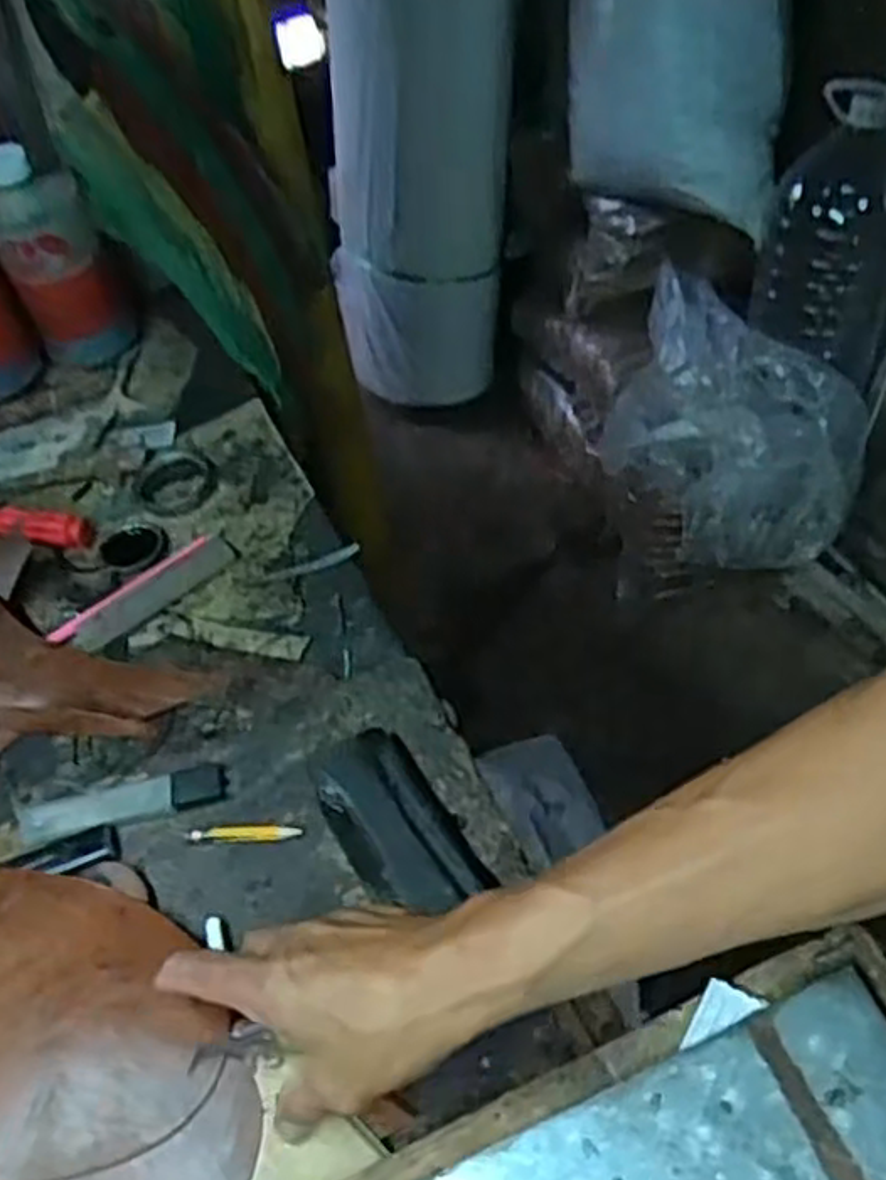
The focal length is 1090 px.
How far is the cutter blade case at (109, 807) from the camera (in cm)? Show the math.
Edges: (19, 828), (227, 780)
Actual size across the view ≈ 11.6 cm
Size in pixels = √((227 − 19)² + (828 − 780)²) = 213 px
Distance from the camera = focal length × actual size ÷ size in pixels = 1090 × 11.6 ÷ 213 = 59.4 cm
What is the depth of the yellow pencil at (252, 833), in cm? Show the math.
Edges: (186, 834), (304, 834)
Actual size across the view ≈ 6.2 cm
Size in pixels = 304 − 186 = 118 px
Distance from the camera = focal length × actual size ÷ size in pixels = 1090 × 6.2 ÷ 118 = 57.3 cm
